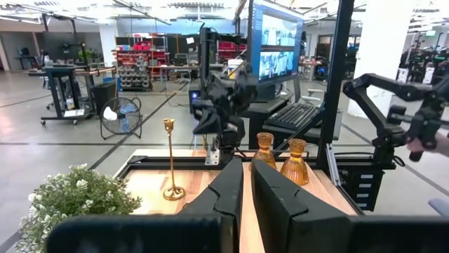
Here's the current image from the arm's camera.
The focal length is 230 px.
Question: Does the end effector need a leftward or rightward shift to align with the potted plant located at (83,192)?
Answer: The potted plant located at (83,192)? left.

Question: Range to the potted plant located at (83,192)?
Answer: Around 13.8 in.

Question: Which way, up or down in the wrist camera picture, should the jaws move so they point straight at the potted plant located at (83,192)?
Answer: Down, toward the potted plant located at (83,192).

